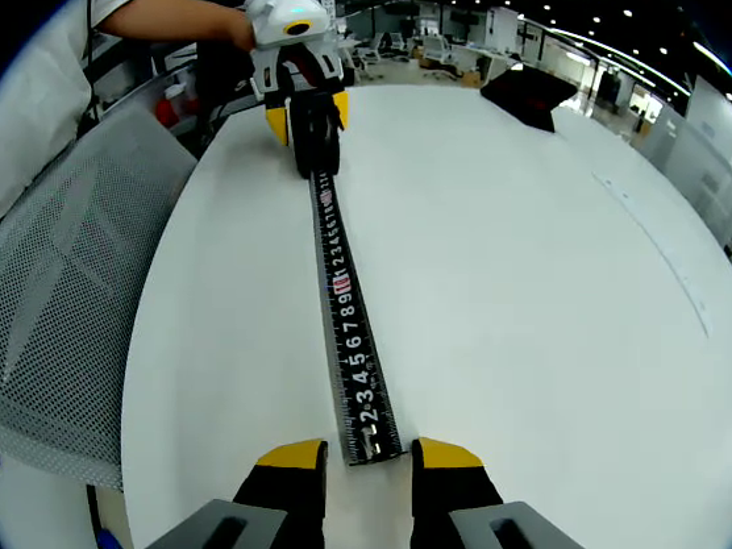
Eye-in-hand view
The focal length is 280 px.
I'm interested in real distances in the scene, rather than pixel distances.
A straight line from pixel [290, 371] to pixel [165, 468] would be 4 inches long.
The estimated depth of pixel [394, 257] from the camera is 8 inches.
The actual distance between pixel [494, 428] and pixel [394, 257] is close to 5 inches.
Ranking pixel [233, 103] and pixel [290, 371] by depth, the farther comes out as pixel [233, 103].
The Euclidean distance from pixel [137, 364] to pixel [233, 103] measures 42 inches.
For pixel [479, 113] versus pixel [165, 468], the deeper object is pixel [479, 113].
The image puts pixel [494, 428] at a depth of 5 inches.
